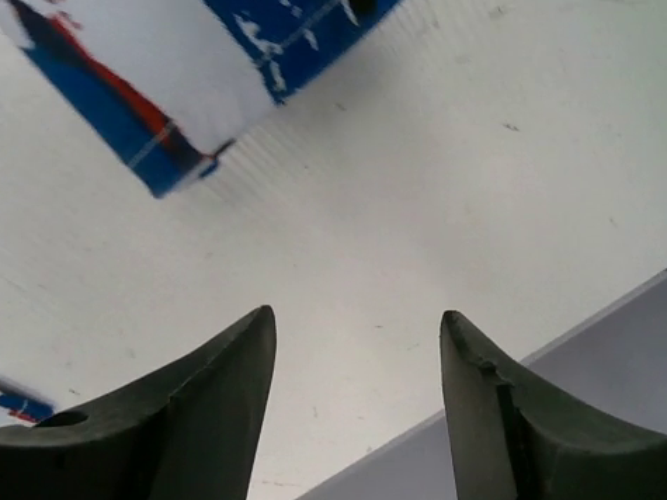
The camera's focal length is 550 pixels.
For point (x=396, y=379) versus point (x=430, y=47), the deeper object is point (x=396, y=379).
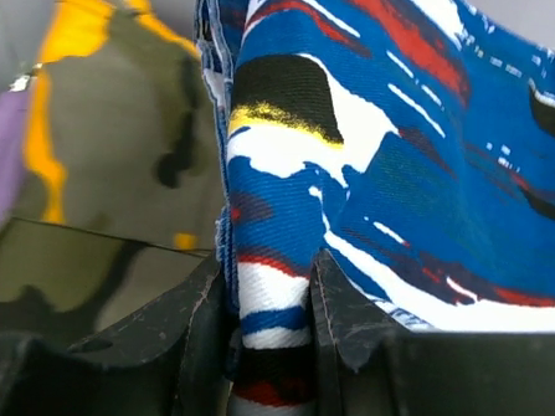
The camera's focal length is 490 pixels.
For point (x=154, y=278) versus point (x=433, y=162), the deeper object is point (x=154, y=278).
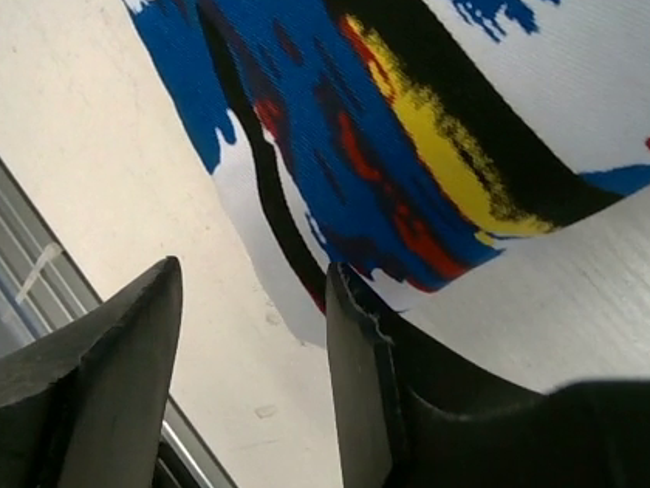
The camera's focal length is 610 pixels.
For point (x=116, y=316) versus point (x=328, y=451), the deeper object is point (x=328, y=451).
